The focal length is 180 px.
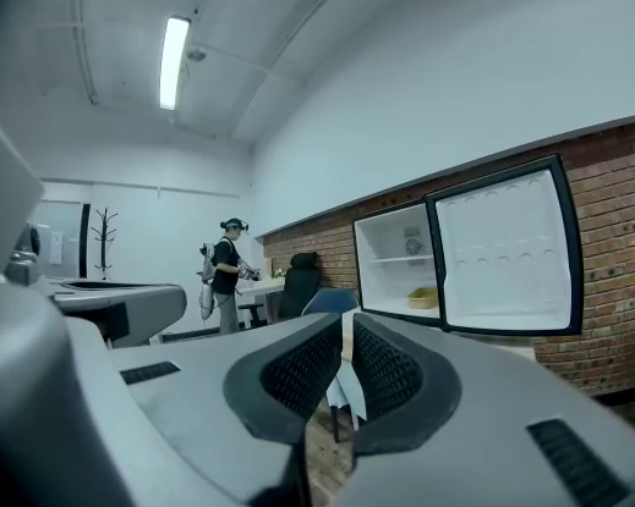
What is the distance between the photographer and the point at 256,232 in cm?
302.7

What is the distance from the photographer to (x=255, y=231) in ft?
10.102

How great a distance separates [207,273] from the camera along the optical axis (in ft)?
6.487

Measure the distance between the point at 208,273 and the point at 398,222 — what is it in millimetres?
1996

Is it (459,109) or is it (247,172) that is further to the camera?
(247,172)

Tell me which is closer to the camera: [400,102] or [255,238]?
[400,102]

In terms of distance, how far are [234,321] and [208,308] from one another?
1.150 feet

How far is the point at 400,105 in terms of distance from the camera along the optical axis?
884 millimetres

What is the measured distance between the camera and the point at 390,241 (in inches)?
38.48

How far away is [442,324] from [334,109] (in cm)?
181.0

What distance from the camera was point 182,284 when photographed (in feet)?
8.233

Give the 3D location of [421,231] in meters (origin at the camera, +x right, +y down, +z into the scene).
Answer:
(0.515, -0.100, 0.823)

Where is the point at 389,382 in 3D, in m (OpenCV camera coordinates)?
(0.030, 0.060, 0.072)

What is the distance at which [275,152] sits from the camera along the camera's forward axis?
239.1cm

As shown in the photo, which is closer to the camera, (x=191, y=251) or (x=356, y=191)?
(x=356, y=191)

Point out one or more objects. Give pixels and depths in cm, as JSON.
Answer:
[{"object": "door", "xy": [501, 254], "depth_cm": 37.0}, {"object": "container", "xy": [422, 298], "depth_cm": 70.6}]

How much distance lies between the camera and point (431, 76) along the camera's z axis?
0.675 meters

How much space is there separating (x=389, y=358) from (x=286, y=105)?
119.17 inches
